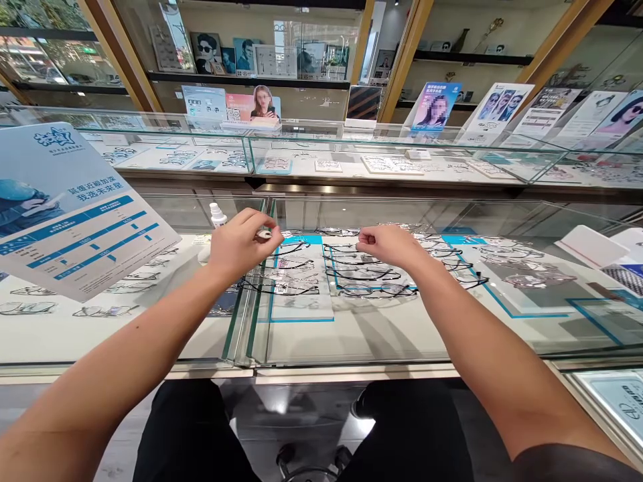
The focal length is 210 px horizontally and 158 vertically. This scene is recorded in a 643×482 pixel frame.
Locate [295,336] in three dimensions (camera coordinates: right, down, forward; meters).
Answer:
(-0.065, 0.306, 0.500)

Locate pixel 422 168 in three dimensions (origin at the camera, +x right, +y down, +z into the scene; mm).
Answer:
(660, -639, 1430)

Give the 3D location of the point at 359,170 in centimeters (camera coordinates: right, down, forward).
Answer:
(23.1, -59.2, 133.3)

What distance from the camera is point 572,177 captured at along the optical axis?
159.1 centimetres

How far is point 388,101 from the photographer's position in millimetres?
1773

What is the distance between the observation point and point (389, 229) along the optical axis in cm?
35.4

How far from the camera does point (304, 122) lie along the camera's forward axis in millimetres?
1740

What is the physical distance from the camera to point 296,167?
130.9 cm

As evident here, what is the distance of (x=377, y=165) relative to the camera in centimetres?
140.6

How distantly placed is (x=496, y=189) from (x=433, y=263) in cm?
174.5

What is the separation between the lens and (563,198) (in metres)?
1.797

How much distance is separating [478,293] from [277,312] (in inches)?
24.20

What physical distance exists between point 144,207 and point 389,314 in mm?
653

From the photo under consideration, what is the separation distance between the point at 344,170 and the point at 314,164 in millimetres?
210

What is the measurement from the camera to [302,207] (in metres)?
1.551

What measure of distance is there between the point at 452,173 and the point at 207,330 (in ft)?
5.688

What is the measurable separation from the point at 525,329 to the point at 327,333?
0.545 meters

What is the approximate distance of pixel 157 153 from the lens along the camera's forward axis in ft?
4.387
